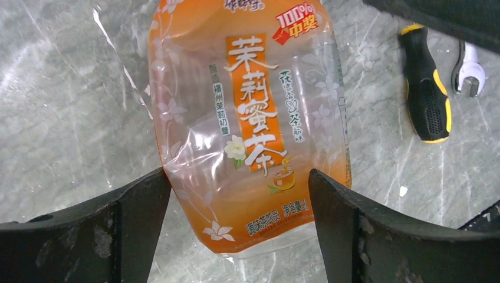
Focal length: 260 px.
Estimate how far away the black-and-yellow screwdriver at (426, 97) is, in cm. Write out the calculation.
Actual size ≈ 10.2 cm
Edges: (409, 26), (438, 142)
Size in pixels = √((438 − 409)² + (142 − 26)²) = 120 px
Distance from the camera = focal length × actual size ÷ size in pixels = 260 × 10.2 ÷ 120 = 22.1 cm
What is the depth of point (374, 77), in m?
0.226
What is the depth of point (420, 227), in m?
0.067
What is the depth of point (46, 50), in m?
0.168
